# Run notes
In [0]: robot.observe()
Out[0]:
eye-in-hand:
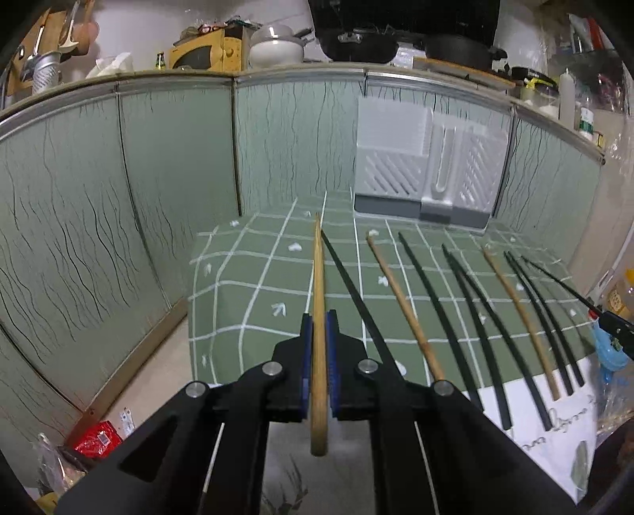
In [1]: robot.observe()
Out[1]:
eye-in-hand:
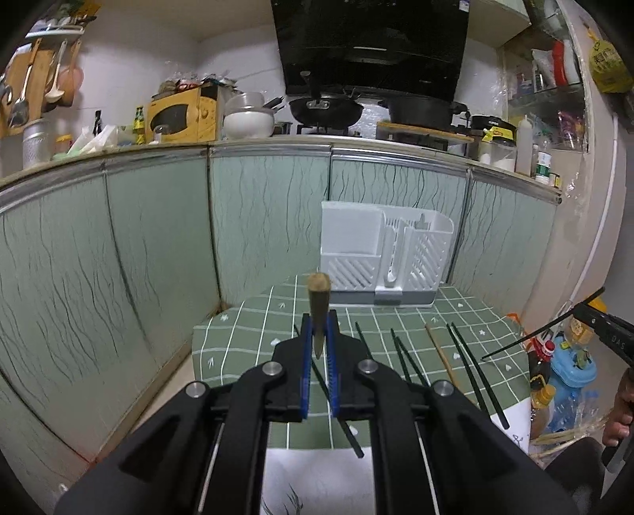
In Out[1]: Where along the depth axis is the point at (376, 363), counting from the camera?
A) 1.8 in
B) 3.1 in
B
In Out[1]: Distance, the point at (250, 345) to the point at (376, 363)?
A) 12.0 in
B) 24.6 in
A
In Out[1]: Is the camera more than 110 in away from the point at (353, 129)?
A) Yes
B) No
B
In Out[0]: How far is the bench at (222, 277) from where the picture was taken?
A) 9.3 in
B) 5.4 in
A
